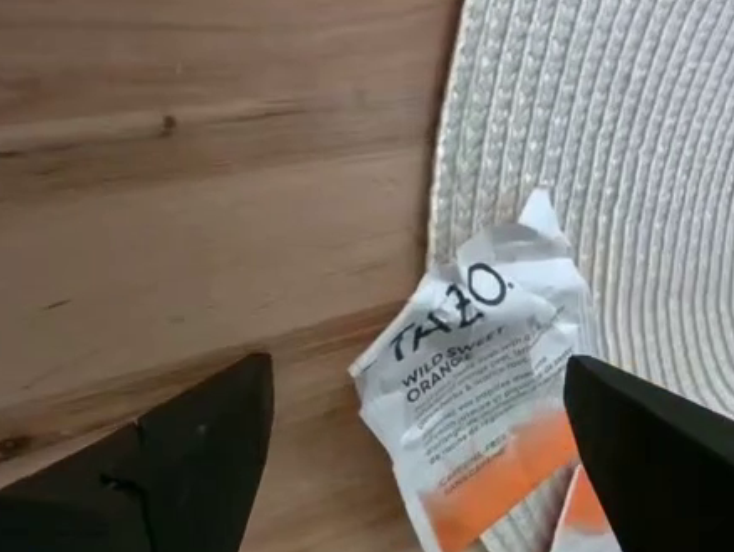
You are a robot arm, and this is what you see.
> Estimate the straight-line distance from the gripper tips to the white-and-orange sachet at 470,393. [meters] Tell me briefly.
Estimated at 0.017 m.
